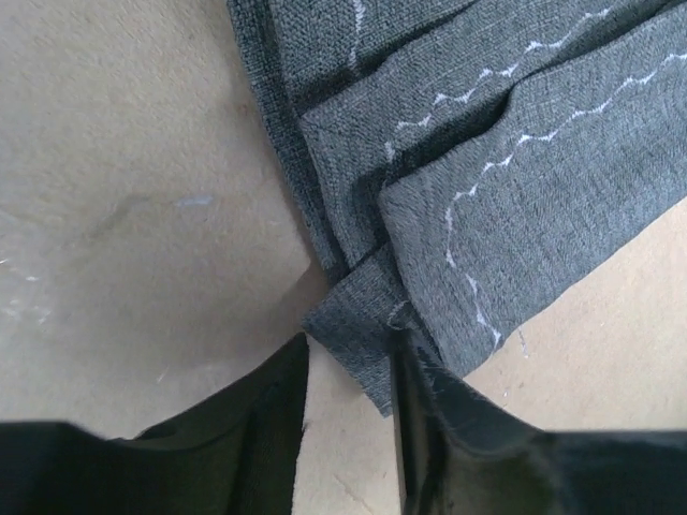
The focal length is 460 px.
Query: From the camera's viewpoint, is the point at (165, 180) closer in than the point at (633, 175)?
Result: Yep.
Query: what is distance of the point at (58, 358) to the camera
Use millimeters. Number only.
Result: 126
Query: How long would a straight line from the point at (85, 152) to the point at (58, 358) be? Use millimeters. Number only.
Result: 54
Query: Find the distance between the point at (85, 152) and the camera. Use millimeters. Number only.
Result: 112
Query: Hey, which is nearer the camera, the point at (169, 329) or the point at (8, 235)?
Result: point at (8, 235)
Query: Depth to the point at (188, 149), please. Use millimeters. Number only.
Result: 121
